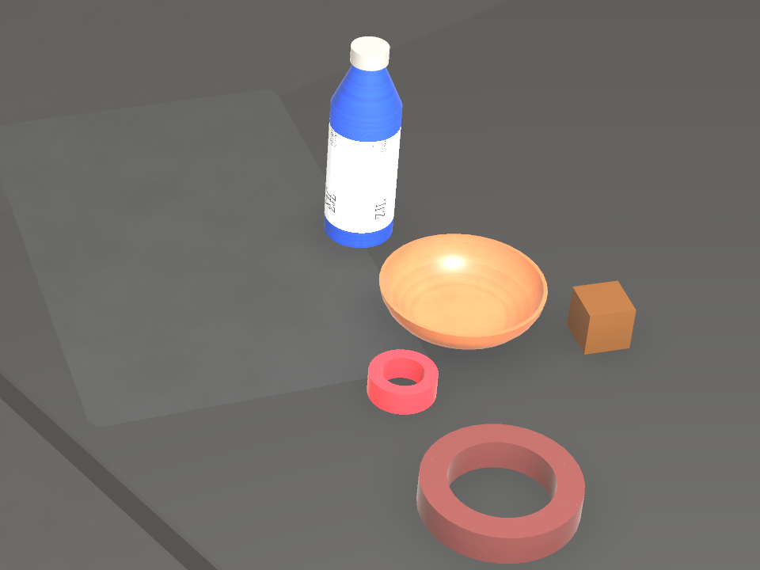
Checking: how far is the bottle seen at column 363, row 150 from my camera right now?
Approx. 1.56 meters
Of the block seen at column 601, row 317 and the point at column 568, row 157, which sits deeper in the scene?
The point at column 568, row 157
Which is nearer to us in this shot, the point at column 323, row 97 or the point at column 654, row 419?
The point at column 654, row 419
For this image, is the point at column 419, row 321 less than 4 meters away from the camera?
Yes
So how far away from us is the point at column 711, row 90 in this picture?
Approx. 1.85 meters
